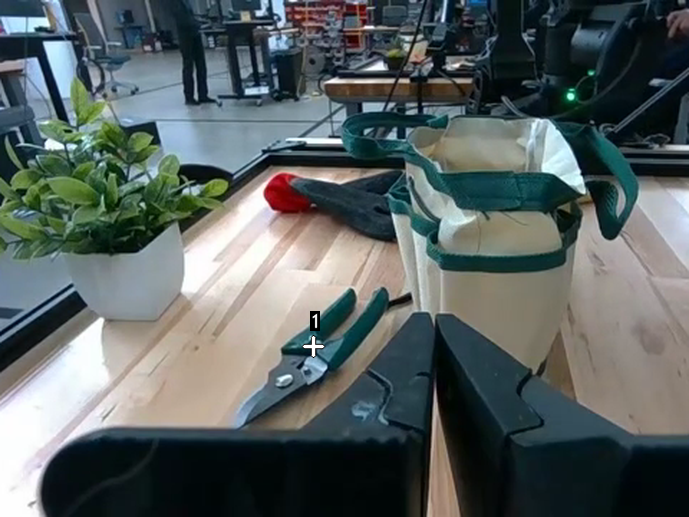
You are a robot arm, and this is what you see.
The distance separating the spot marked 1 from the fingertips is 24 cm.
